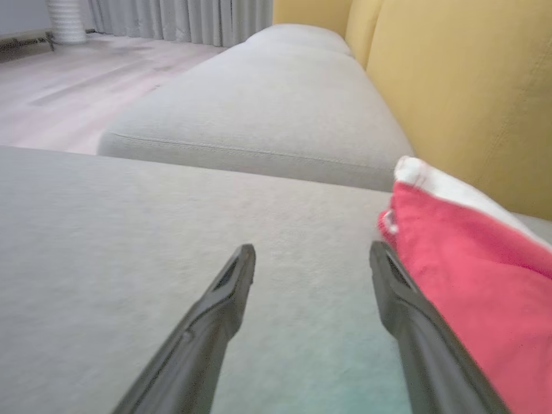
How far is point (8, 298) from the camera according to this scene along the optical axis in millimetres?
160

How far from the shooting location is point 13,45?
2.524m

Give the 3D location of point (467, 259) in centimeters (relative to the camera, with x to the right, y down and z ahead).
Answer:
(10.6, 2.9, 14.5)

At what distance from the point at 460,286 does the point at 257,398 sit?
0.114 meters

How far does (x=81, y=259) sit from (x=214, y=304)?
0.477 feet

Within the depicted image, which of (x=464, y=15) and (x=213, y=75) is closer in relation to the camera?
(x=464, y=15)

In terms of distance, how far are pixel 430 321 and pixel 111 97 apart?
1939 mm

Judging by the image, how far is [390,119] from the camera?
0.601 metres

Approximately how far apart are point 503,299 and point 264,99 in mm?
511

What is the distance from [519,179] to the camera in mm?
364

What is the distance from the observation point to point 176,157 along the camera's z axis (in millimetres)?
463

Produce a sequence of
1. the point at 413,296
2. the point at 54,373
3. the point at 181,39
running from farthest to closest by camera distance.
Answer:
the point at 181,39 > the point at 54,373 > the point at 413,296

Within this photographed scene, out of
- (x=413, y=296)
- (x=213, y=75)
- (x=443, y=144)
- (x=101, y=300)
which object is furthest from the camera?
(x=213, y=75)

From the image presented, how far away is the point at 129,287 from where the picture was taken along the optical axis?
170 mm

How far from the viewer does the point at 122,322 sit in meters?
0.152

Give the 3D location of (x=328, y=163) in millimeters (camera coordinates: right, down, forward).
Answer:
(83, -69, 447)

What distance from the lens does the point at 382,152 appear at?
46.5 centimetres

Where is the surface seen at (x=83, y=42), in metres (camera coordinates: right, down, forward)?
(-1.768, -1.513, 2.864)

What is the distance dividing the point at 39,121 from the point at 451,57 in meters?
1.597

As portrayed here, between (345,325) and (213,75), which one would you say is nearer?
(345,325)

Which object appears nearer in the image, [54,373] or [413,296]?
[413,296]

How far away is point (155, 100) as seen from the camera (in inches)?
21.65

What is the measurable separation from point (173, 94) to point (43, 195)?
0.379 m
